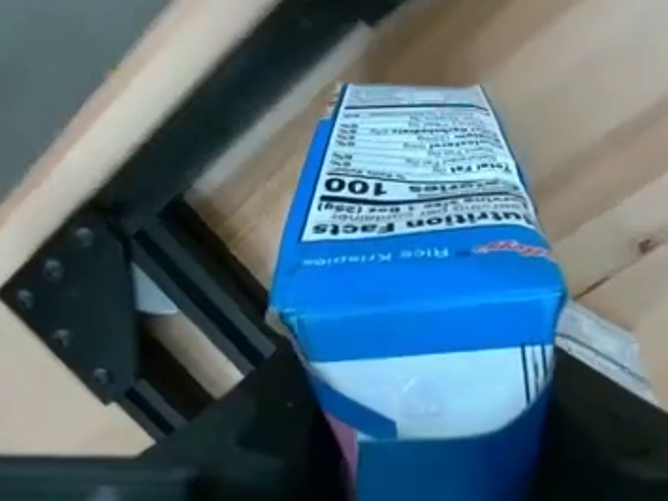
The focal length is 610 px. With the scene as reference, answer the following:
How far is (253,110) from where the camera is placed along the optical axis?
0.183 metres

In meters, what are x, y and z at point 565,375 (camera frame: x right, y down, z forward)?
(0.029, 0.016, 0.076)

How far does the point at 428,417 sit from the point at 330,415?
11 mm

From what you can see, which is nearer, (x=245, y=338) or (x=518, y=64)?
(x=518, y=64)

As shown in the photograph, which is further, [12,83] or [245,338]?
[12,83]

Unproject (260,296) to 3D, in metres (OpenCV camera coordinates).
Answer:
(-0.026, 0.016, 0.220)

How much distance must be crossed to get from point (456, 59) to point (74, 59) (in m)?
1.062

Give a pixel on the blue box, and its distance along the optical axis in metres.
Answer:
(414,266), 0.069 metres

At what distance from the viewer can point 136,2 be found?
1009mm

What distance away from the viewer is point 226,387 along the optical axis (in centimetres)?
24.6

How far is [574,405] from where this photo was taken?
0.225ft

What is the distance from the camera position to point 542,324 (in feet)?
0.216

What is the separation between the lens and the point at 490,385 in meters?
0.067

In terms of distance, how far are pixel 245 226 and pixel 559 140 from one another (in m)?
0.109

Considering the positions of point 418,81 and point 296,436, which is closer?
point 296,436

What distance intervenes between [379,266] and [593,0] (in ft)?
0.441

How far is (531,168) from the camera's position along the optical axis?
185mm

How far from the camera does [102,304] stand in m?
0.217
